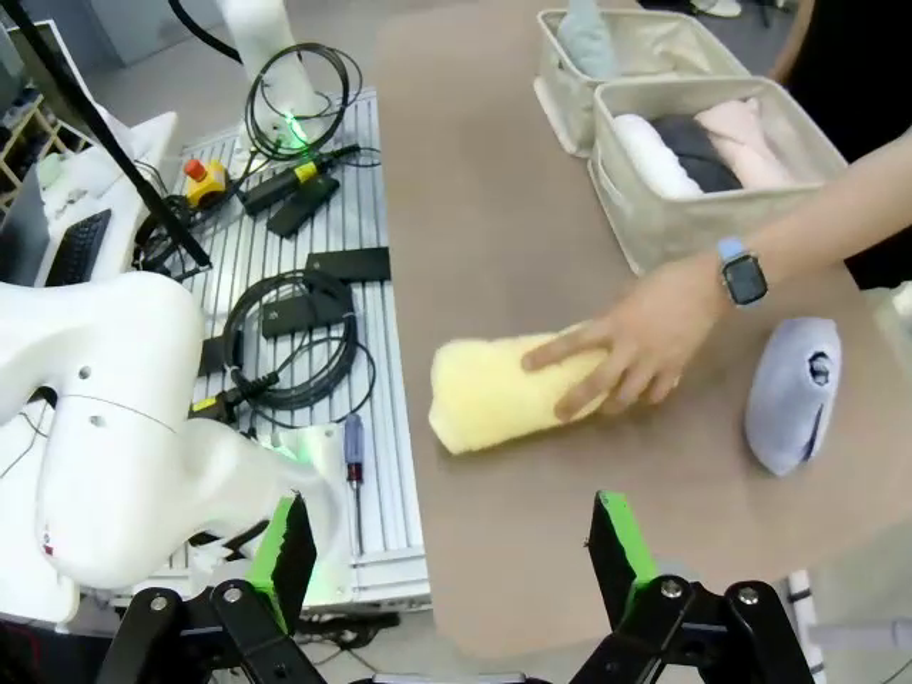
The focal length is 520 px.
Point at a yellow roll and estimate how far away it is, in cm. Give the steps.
Position in the image: (489, 402)
Edge pixels: (514, 337), (521, 435)
Span in pixels = √((521 − 514)² + (435 − 337)²) = 98 px
Actual span ≈ 9.2 cm
Distance = focal length × actual span / span in pixels = 520 × 9.2 / 98 = 48.8 cm
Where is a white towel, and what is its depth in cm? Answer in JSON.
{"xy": [795, 381], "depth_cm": 33.7}
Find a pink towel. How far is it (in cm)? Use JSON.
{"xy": [733, 127], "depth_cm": 57.3}
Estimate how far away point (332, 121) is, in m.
0.989
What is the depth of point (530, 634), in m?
0.418
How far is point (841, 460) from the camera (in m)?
0.442
